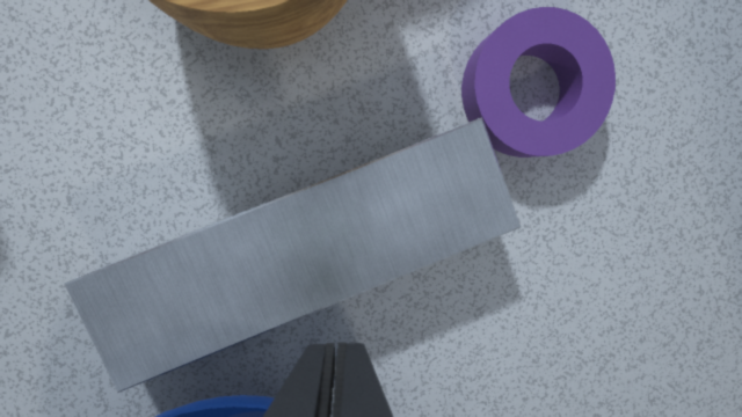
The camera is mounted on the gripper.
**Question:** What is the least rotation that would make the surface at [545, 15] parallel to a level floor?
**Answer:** roughly 0°

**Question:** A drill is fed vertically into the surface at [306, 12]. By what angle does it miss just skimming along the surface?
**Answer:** roughly 1°

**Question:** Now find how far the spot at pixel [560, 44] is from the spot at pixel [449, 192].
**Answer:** roughly 7.9 centimeters

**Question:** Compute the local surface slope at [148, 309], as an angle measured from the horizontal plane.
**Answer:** roughly 0°

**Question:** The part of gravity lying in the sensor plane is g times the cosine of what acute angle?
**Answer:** roughly 83°

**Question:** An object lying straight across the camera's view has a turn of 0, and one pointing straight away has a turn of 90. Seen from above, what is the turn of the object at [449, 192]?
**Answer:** roughly 22°

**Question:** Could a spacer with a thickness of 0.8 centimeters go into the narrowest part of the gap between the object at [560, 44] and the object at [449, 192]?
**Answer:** no

